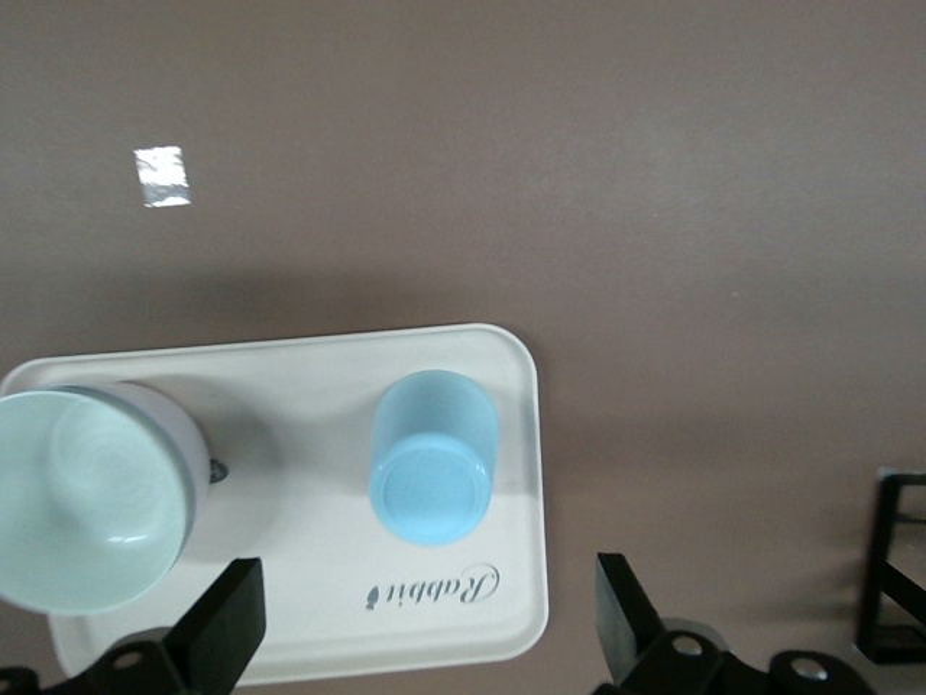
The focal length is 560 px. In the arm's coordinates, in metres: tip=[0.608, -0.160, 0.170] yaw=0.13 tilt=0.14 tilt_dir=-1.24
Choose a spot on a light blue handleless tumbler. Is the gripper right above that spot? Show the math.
Light blue handleless tumbler: at (433, 459)
Where the gripper would land: (438, 449)
Error right in the picture ≈ -0.003 m
Error up in the picture ≈ -0.005 m
Picture right, in the arm's axes = (cos(yaw), sin(yaw)) = (cos(0.13), sin(0.13)) = (0.992, 0.130)
Picture up, in the arm's axes = (-sin(yaw), cos(yaw)) = (-0.130, 0.992)
Move = error right × picture right + error up × picture up = -0.003 × (0.992, 0.130) + (-0.005) × (-0.130, 0.992) = (-0.002, -0.005) m
New position = tip + move = (0.608, -0.160) + (-0.002, -0.005) = (0.606, -0.165) m
Distance to move = √((-0.002)² + (-0.005)²) = 0.005 m
Lined up (within 0.02 m)? 0.005 < 0.02, so yes
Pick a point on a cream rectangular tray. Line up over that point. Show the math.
Cream rectangular tray: at (333, 364)
Where the gripper would land: (438, 449)
Error right in the picture ≈ -0.062 m
Error up in the picture ≈ 0.020 m
Picture right, in the arm's axes = (cos(yaw), sin(yaw)) = (cos(0.13), sin(0.13)) = (0.992, 0.130)
Picture up, in the arm's axes = (-sin(yaw), cos(yaw)) = (-0.130, 0.992)
Move = error right × picture right + error up × picture up = -0.062 × (0.992, 0.130) + 0.020 × (-0.130, 0.992) = (-0.064, 0.012) m
New position = tip + move = (0.608, -0.160) + (-0.064, 0.012) = (0.544, -0.148) m
Distance to move = √((-0.064)² + 0.012²) = 0.065 m
Already lined up (within 0.02 m)? 0.065 ≥ 0.02, so no
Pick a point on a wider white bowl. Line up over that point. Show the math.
Wider white bowl: at (81, 498)
Where the gripper would land: (438, 449)
Error right in the picture ≈ -0.209 m
Error up in the picture ≈ -0.051 m
Picture right, in the arm's axes = (cos(yaw), sin(yaw)) = (cos(0.13), sin(0.13)) = (0.992, 0.130)
Picture up, in the arm's axes = (-sin(yaw), cos(yaw)) = (-0.130, 0.992)
Move = error right × picture right + error up × picture up = -0.209 × (0.992, 0.130) + (-0.051) × (-0.130, 0.992) = (-0.201, -0.078) m
New position = tip + move = (0.608, -0.160) + (-0.201, -0.078) = (0.407, -0.238) m
Distance to move = √((-0.201)² + (-0.078)²) = 0.216 m
Already lined up (within 0.02 m)? 0.216 ≥ 0.02, so no
